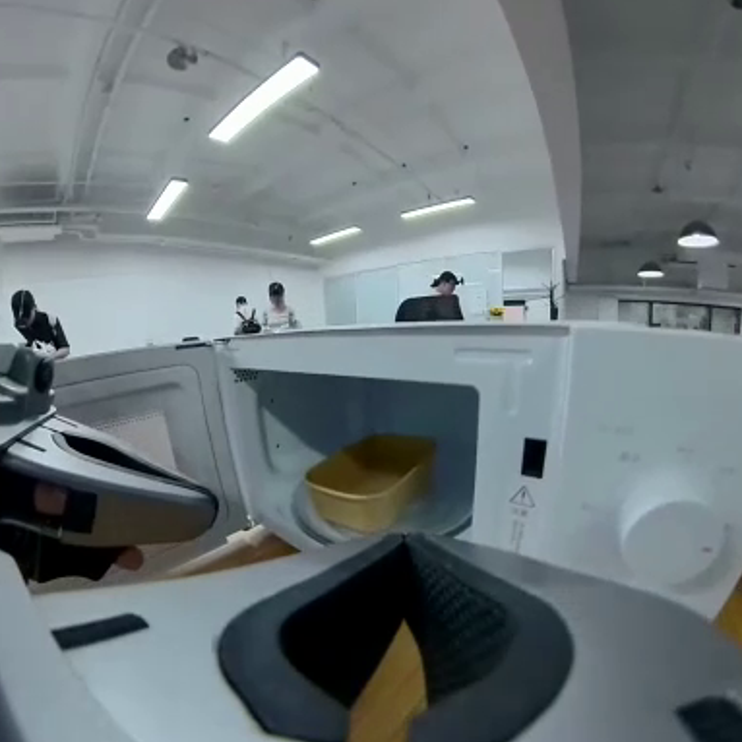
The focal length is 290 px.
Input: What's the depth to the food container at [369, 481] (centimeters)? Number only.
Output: 36.8
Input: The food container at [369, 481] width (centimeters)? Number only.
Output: 14.9
